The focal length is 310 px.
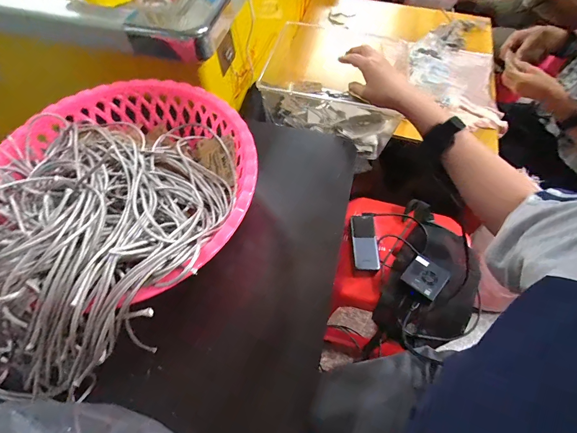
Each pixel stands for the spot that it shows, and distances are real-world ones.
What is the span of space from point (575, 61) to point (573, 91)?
12.4 centimetres

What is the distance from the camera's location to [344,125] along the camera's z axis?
727 mm

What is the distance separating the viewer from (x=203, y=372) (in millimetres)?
377

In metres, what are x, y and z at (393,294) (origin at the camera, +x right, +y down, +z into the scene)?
(0.227, 0.169, 0.675)

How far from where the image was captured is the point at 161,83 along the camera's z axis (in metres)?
0.427

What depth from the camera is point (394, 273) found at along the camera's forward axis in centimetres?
69.6

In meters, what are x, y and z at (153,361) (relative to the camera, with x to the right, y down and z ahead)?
(-0.156, 0.167, 0.360)

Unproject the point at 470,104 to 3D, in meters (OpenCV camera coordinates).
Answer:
(0.496, -0.306, 0.853)

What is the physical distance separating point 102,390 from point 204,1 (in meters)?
0.585

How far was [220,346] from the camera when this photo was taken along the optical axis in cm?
39.3

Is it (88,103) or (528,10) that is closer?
(88,103)

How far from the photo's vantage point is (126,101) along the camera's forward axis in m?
0.441

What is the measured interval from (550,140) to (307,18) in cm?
93.6

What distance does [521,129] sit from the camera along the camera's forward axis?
1065 millimetres

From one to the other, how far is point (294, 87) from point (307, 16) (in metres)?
0.443

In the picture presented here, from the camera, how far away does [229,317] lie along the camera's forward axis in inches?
16.00

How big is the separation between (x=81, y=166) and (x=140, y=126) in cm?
14.6

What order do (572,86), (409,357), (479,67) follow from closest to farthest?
1. (409,357)
2. (572,86)
3. (479,67)

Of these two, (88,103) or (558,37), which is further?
(558,37)

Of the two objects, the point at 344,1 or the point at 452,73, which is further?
the point at 344,1

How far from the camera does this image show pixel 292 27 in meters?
0.840

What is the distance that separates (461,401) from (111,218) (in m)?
0.379

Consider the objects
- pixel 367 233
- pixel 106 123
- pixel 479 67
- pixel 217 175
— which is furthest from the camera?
pixel 479 67
